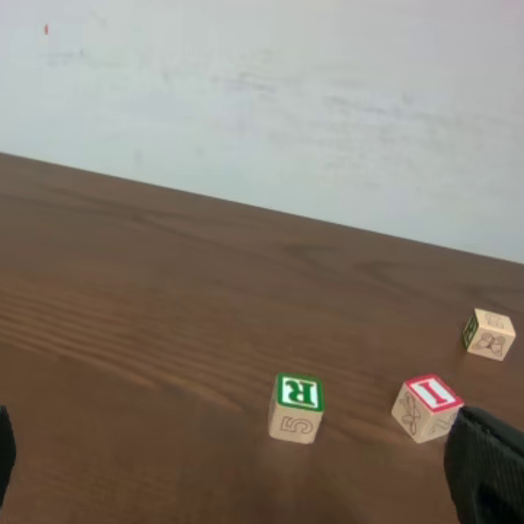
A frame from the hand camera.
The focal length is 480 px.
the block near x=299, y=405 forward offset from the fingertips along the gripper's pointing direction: 0.16 meters
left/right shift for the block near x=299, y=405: right: 0.05 meters
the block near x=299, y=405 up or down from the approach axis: down
